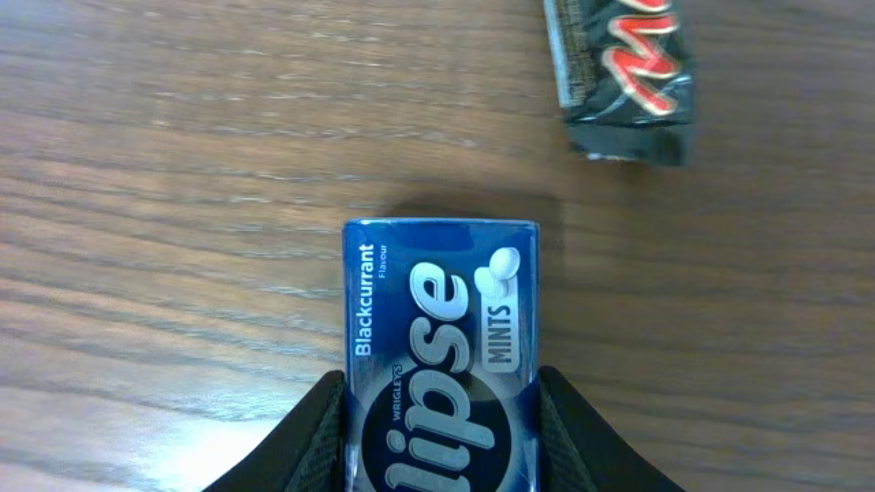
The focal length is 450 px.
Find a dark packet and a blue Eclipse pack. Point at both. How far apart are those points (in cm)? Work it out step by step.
Dark packet: pixel (618, 40), depth ≈ 9.5 cm
Blue Eclipse pack: pixel (439, 272), depth ≈ 7.9 cm
Gap across the image ≈ 6.3 cm
Depth gap = 9.5 - 7.9 = 1.6 cm
Straight-line distance = √(gap across the image² + depth gap²) = √(6.3² + 1.6²) = 6.5 cm
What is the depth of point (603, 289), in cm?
10.6
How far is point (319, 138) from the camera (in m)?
0.114
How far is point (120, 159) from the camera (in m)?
0.115
